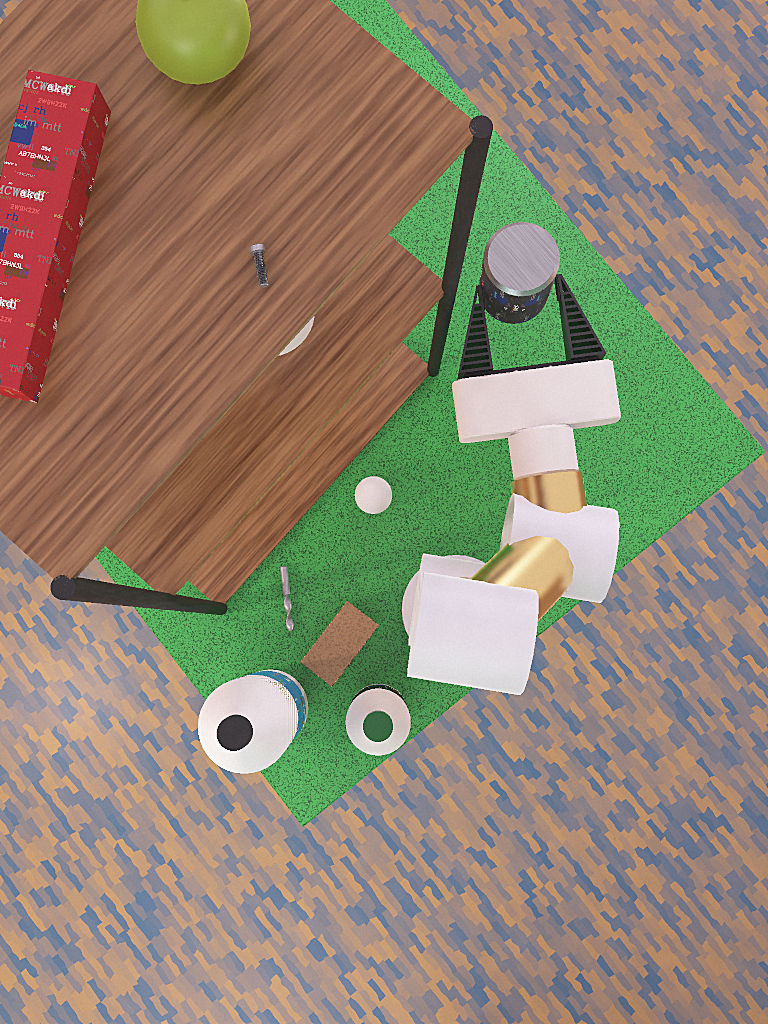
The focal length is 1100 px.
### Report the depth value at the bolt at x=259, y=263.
65.6cm or so.

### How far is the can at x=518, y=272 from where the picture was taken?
Approximately 106.5cm.

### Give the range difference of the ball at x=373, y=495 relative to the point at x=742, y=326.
About -87.1cm.

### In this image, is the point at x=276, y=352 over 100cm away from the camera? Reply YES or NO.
NO

